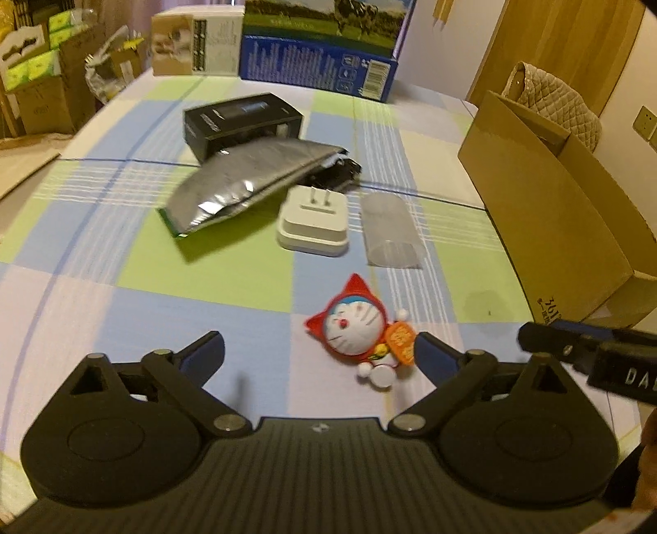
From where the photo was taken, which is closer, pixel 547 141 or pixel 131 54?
pixel 547 141

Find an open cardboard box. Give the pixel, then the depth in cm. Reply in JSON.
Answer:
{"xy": [554, 214], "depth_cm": 24.4}

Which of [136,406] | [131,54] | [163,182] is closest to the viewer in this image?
[136,406]

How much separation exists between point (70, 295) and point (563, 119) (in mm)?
1094

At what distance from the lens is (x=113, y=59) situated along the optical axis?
726 millimetres

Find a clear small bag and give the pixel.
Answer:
(390, 232)

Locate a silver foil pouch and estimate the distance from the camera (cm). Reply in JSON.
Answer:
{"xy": [246, 185], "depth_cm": 25.1}

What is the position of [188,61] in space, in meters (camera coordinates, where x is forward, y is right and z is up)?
(0.455, -0.250, 0.378)

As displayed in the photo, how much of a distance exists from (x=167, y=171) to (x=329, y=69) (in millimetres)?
349

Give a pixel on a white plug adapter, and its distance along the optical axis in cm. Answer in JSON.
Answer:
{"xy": [314, 224], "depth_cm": 25.9}

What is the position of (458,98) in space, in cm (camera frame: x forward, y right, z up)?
(72.4, 39.6, 46.3)

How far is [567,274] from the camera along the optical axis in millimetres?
226

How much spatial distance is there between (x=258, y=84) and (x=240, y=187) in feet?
1.157

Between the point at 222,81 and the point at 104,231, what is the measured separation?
1.251ft

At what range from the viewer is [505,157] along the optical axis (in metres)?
0.327

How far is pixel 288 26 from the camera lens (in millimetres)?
413

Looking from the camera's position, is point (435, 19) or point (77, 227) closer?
point (77, 227)

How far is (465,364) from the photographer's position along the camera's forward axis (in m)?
0.091

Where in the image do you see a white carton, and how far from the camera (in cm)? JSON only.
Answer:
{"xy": [195, 43], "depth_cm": 42.8}

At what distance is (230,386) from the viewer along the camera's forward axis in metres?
0.188

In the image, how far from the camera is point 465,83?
0.679 meters

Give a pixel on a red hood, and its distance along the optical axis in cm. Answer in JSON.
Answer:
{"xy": [355, 285], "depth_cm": 20.5}

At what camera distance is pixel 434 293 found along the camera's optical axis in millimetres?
270
